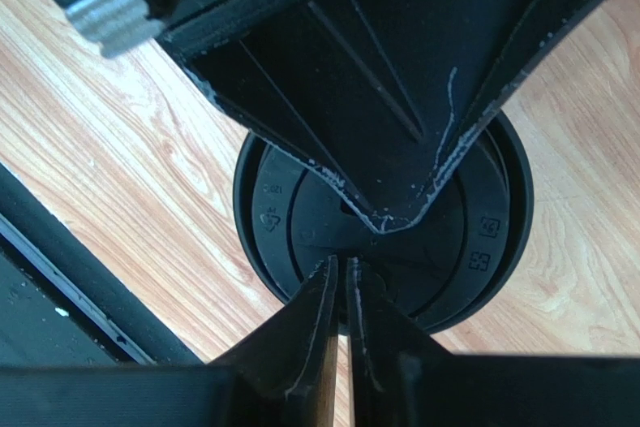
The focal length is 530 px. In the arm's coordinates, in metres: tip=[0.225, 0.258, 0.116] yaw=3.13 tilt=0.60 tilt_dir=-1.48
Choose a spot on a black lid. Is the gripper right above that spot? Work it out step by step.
Black lid: at (274, 214)
Going straight down, the gripper lands at: (359, 187)
Offset right in the picture ≈ -0.018 m
Offset up in the picture ≈ 0.018 m, after correcting for the viewing angle (in raw pixels, the point is below the landing spot)
Picture right, in the arm's axes = (cos(yaw), sin(yaw)) = (cos(3.13), sin(3.13)) = (-1.000, 0.012)
Picture up, in the arm's axes = (-sin(yaw), cos(yaw)) = (-0.012, -1.000)
Move = offset right · picture right + offset up · picture up = -0.018 · (-1.000, 0.012) + 0.018 · (-0.012, -1.000) = (0.018, -0.018) m
Target = tip + move = (0.225, 0.258) + (0.018, -0.018) = (0.243, 0.240) m
Length of the move = √(0.018² + (-0.018)²) = 0.025 m
Lined up (within 0.02 m)? 0.025 ≥ 0.02, so no
